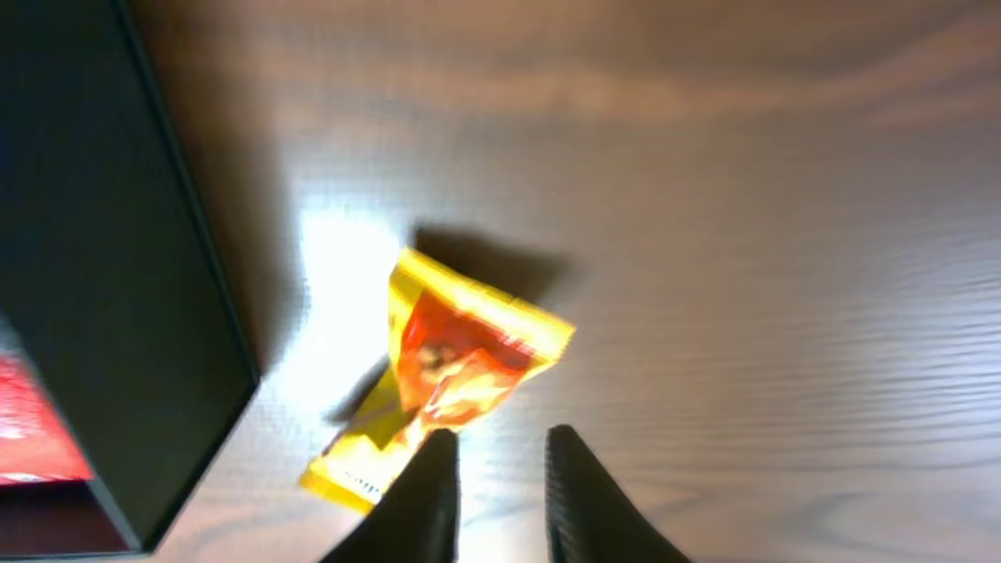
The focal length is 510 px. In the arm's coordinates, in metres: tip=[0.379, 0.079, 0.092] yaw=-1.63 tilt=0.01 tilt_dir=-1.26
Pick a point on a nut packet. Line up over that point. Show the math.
Nut packet: pixel (477, 341)
Going straight down, the gripper lands at: (493, 255)
Offset right in the picture ≈ -0.006 m
Offset up in the picture ≈ -0.020 m
Picture right, in the arm's axes = (cos(yaw), sin(yaw)) = (cos(-1.63), sin(-1.63)) = (-0.059, -0.998)
Picture up, in the arm's axes = (-sin(yaw), cos(yaw)) = (0.998, -0.059)
Move = offset right × picture right + offset up × picture up = -0.006 × (-0.059, -0.998) + (-0.020) × (0.998, -0.059) = (-0.020, 0.007) m
Target = tip + move = (0.379, 0.079) + (-0.020, 0.007) = (0.359, 0.086) m
Length of the move = √((-0.020)² + 0.007²) = 0.021 m
Lined up already (within 0.02 m)? 0.021 ≥ 0.02, so no
